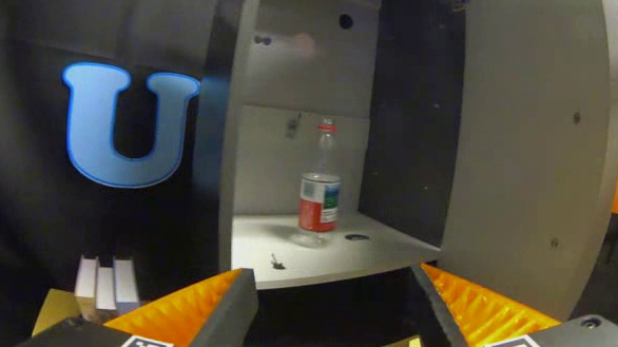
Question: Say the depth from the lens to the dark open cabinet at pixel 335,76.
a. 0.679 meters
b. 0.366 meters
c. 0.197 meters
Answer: a

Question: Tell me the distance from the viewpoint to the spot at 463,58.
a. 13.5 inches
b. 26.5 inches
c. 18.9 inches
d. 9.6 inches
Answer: c

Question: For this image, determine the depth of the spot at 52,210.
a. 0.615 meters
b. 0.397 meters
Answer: a

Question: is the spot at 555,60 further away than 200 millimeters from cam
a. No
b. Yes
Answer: b

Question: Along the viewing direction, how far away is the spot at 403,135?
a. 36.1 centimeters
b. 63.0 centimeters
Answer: b

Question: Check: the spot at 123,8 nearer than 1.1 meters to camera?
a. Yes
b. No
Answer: a

